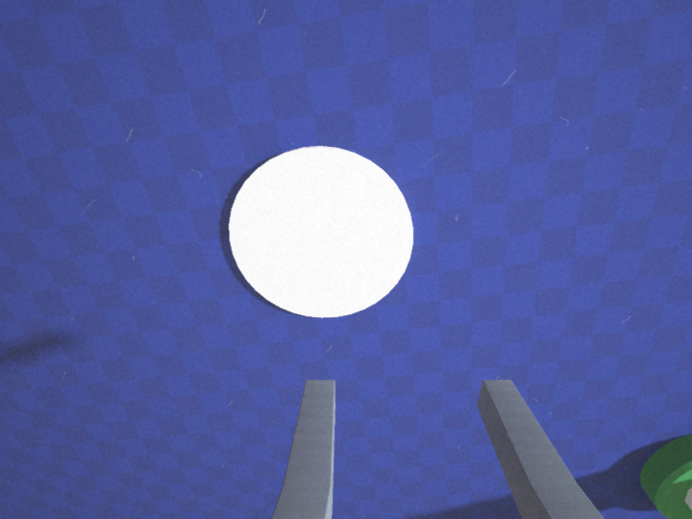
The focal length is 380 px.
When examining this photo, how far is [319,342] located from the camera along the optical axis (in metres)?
0.25

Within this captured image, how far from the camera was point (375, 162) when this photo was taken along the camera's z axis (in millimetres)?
199

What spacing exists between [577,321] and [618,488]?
18.5 centimetres

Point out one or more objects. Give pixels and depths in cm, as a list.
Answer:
- coaster [321, 232]: 21.2 cm

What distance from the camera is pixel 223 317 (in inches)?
9.62

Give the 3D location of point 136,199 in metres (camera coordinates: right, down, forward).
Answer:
(-0.116, -0.033, 0.210)

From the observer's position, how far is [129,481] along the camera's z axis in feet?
1.05

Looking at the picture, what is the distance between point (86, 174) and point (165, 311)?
0.301 ft

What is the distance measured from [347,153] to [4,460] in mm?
377

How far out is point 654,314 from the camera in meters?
0.24

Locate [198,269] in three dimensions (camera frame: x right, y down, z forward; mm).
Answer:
(-89, 6, 229)

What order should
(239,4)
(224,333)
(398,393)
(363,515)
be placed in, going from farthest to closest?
(363,515), (398,393), (224,333), (239,4)

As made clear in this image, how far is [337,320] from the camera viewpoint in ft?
0.80

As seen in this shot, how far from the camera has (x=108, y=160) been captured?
20.1 cm

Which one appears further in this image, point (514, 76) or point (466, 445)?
point (466, 445)

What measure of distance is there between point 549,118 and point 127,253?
24.3 cm

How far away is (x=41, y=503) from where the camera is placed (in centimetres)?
33.7

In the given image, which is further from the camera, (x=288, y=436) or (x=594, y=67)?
(x=288, y=436)
